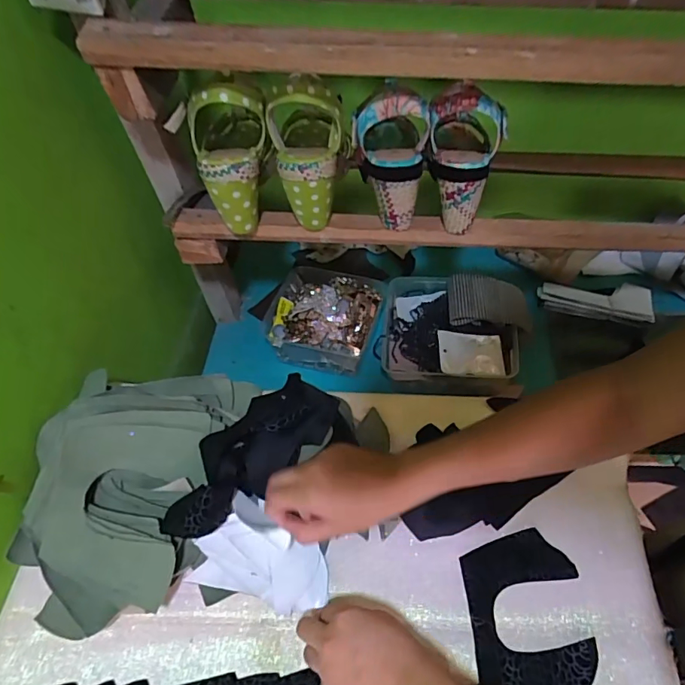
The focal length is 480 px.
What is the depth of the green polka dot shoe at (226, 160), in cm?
52.1
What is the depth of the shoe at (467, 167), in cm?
52.5
